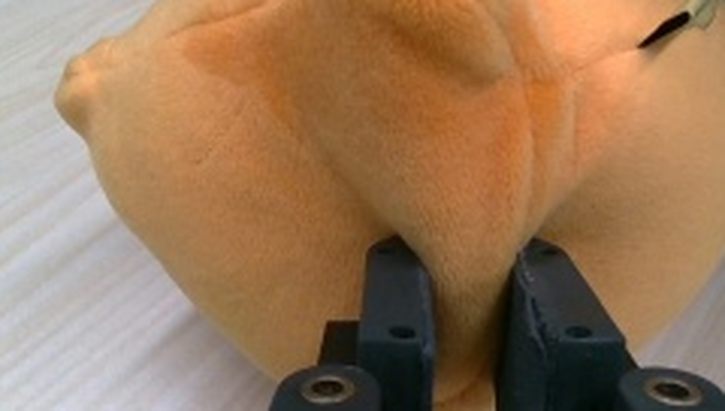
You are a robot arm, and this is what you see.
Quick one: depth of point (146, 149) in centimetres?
It's about 10.7cm away.

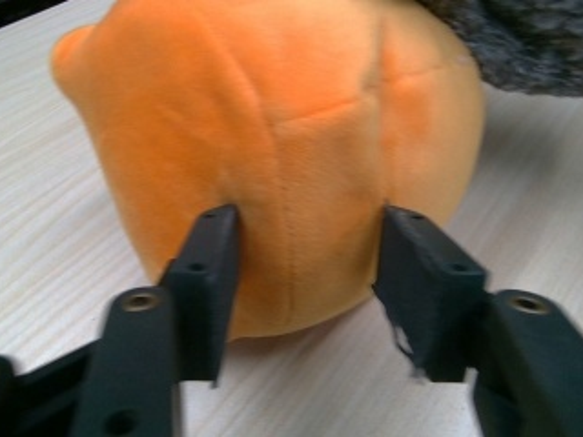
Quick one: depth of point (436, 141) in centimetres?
It's about 12.9cm away.

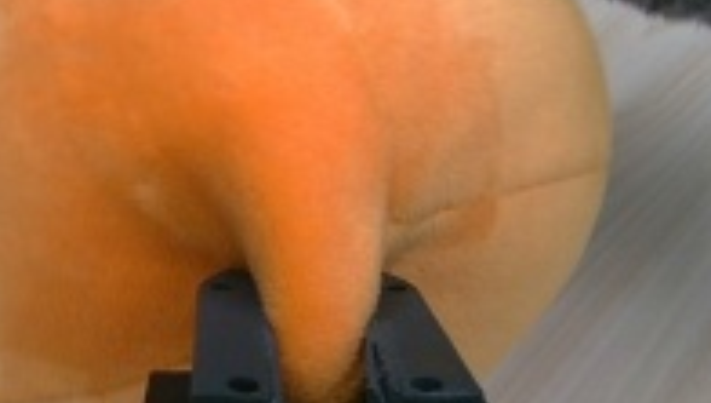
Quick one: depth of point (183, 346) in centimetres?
It's about 10.7cm away.

